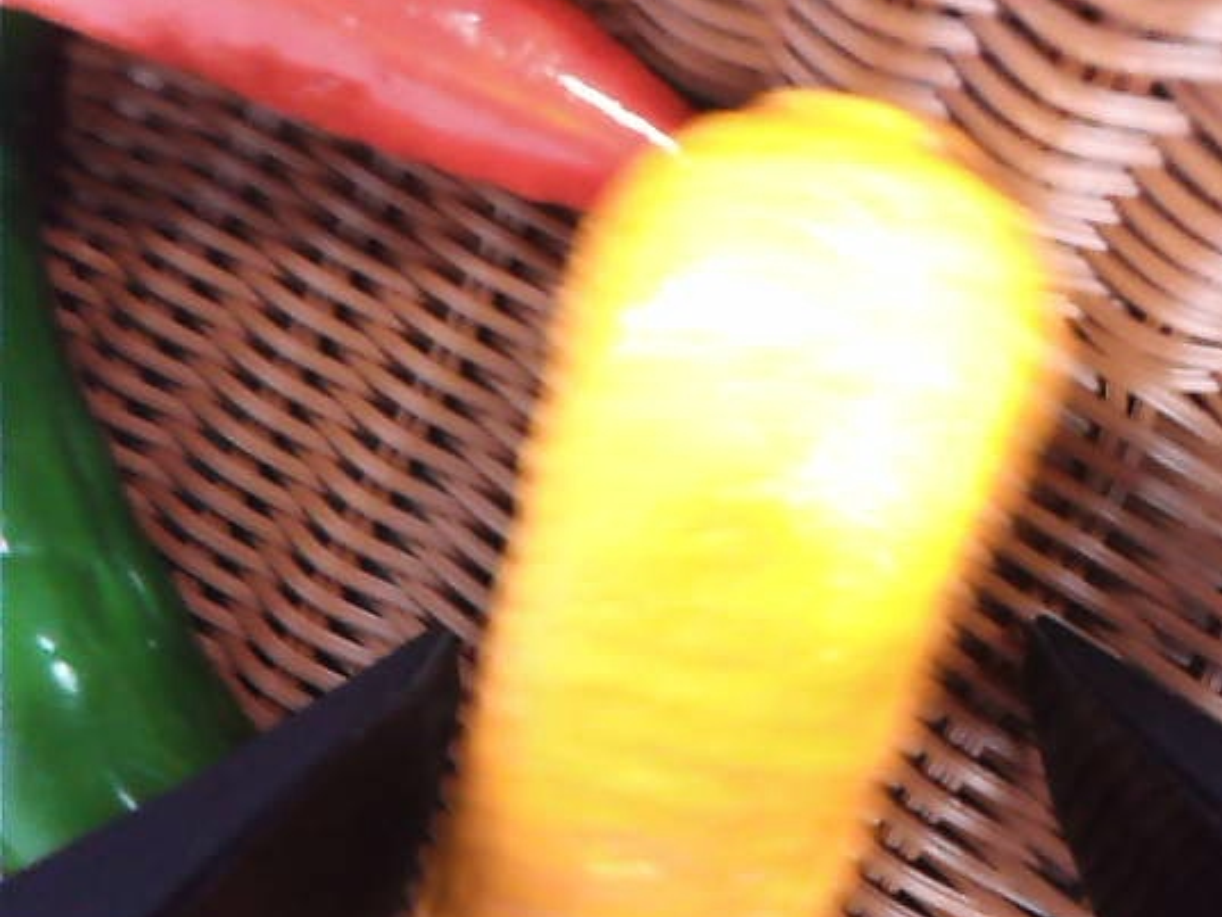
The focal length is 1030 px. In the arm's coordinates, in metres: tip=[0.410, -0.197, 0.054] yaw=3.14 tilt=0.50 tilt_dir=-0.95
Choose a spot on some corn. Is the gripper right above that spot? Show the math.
Corn: pixel (761, 540)
Spot straight below the gripper: (753, 650)
Gap right in the picture ≈ 0.011 m
Gap up in the picture ≈ 0.016 m
Picture right, in the arm's axes = (cos(yaw), sin(yaw)) = (cos(3.14), sin(3.14)) = (-1.000, 0.002)
Picture up, in the arm's axes = (-sin(yaw), cos(yaw)) = (-0.002, -1.000)
Move = gap right × picture right + gap up × picture up = 0.011 × (-1.000, 0.002) + 0.016 × (-0.002, -1.000) = (-0.011, -0.016) m
Goal = tip + move = (0.410, -0.197) + (-0.011, -0.016) = (0.399, -0.213) m
Distance to move = √((-0.011)² + (-0.016)²) = 0.019 m
Lined up (within 0.02 m)? 0.019 < 0.02, so yes
